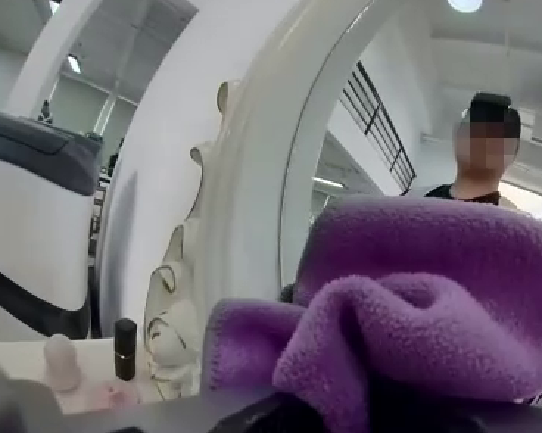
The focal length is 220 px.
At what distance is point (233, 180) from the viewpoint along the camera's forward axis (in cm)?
13.1

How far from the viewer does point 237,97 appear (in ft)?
0.522

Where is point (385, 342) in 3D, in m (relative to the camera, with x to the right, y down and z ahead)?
(0.037, 0.044, 0.062)

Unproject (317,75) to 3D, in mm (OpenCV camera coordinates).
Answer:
(27, -102, 152)

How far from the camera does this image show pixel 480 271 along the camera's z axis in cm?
5.7

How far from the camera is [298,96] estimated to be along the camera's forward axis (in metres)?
0.147

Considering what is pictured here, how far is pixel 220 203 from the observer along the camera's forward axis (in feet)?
0.440

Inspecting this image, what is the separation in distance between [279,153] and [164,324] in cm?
15.5

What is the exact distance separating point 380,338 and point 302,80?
16.1 cm

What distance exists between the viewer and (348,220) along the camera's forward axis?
8.9cm

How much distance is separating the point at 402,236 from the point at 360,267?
0.073 feet

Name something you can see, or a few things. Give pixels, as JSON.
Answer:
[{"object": "purple cloth", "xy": [449, 299]}]

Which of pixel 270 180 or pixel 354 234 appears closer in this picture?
pixel 354 234

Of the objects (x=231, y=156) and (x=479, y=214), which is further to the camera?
(x=231, y=156)

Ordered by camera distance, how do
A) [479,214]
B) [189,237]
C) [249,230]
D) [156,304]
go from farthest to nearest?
[156,304]
[189,237]
[249,230]
[479,214]

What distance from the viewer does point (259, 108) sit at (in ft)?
0.451

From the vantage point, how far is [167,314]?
0.181 metres

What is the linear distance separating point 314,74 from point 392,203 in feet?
0.392
